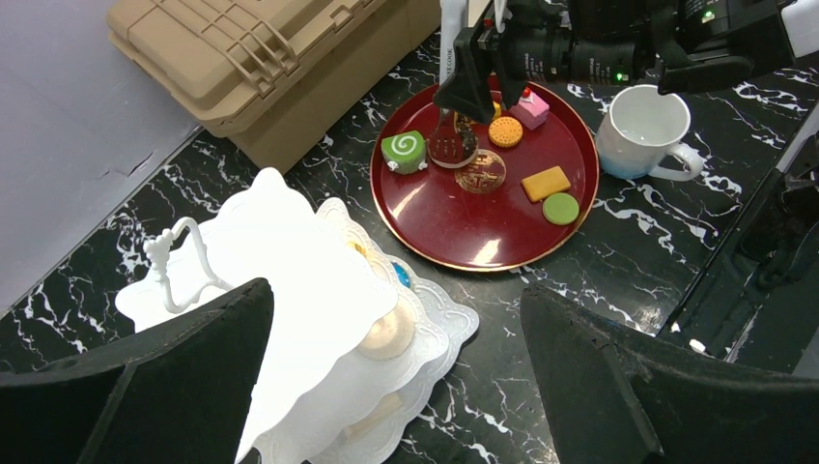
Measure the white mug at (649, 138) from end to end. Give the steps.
Real size ≈ 10.8 cm
Edge pixels: (648, 175), (651, 85)
Size in pixels = √((651 - 648)² + (175 - 85)²) = 90 px
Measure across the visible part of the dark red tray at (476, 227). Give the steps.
Real size ≈ 30.1 cm
Edge pixels: (371, 179), (598, 177)
Size in pixels = √((598 - 371)² + (179 - 177)²) = 227 px
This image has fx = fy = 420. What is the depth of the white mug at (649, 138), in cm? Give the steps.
Depth = focal length · real size / size in pixels = 420 · 10.8 / 90 = 50.4 cm
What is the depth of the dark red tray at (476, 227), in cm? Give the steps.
Depth = focal length · real size / size in pixels = 420 · 30.1 / 227 = 55.7 cm
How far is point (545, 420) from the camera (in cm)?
46.3
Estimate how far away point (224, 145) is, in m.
0.67
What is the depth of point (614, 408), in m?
0.08
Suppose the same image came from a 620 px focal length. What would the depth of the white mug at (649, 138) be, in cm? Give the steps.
Depth = focal length · real size / size in pixels = 620 · 10.8 / 90 = 74.4 cm
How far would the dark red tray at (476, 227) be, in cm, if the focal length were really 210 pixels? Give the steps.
Depth = focal length · real size / size in pixels = 210 · 30.1 / 227 = 27.8 cm
